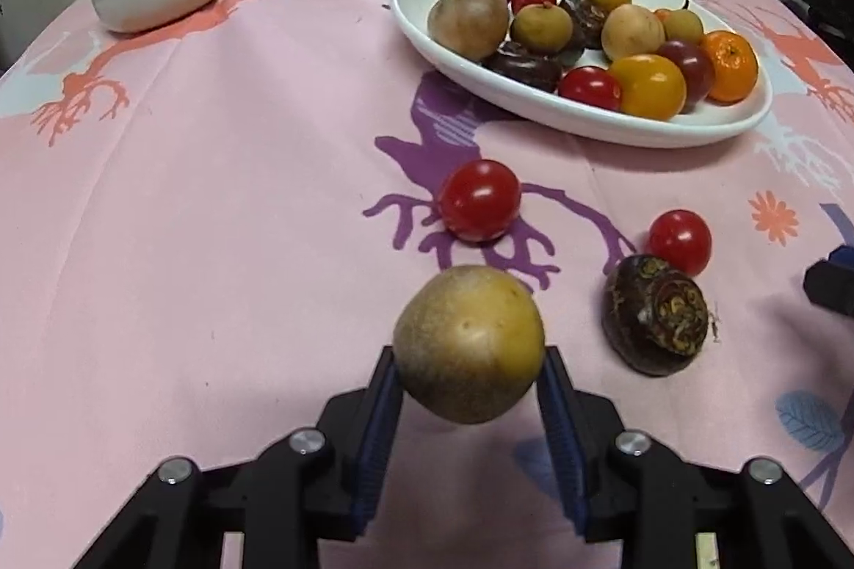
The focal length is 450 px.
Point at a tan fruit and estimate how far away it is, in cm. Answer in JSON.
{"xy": [469, 343], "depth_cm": 10.2}
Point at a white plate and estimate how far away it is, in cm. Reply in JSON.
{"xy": [726, 128], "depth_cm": 18.8}
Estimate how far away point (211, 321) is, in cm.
14.3
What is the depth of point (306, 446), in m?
0.074
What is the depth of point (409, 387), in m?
0.108
